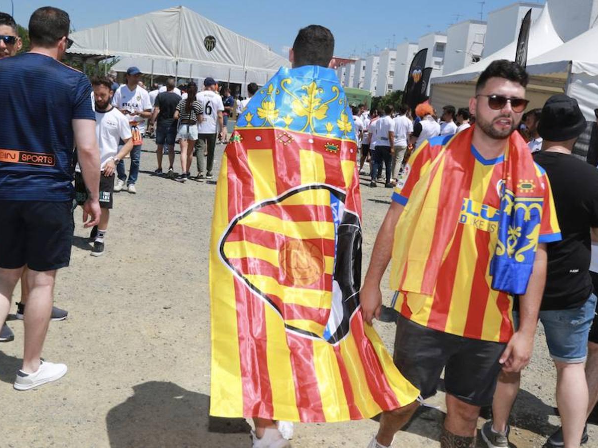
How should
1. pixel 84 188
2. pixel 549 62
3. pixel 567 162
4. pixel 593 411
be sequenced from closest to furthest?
pixel 567 162, pixel 593 411, pixel 84 188, pixel 549 62

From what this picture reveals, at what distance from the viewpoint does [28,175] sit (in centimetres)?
345

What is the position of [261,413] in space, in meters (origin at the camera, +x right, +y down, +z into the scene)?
(-0.16, 0.82, 2.71)

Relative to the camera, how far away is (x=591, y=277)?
12.4 feet

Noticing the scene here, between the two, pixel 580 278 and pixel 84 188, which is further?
pixel 84 188

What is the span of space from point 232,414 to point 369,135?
43.0ft

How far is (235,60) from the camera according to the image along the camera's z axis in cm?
2228

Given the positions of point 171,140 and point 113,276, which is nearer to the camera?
point 113,276

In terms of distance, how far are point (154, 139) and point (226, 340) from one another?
17139mm

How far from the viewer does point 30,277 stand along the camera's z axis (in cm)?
357

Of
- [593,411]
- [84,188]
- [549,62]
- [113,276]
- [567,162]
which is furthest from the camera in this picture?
[549,62]

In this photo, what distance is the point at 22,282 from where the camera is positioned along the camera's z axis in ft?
14.4

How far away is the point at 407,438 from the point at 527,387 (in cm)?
132

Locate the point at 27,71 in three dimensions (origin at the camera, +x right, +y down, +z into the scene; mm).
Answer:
(-1462, -819, 3382)

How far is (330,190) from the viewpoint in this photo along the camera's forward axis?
305 cm

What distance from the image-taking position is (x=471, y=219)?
8.79ft

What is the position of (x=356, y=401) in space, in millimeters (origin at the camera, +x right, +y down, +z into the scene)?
(255, 797, 2805)

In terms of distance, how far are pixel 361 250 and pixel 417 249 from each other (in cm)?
49

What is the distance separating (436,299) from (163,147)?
406 inches

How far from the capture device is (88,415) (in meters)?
3.42

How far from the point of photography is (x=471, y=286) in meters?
2.69

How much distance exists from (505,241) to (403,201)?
1.53 feet

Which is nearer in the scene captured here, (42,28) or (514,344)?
(514,344)
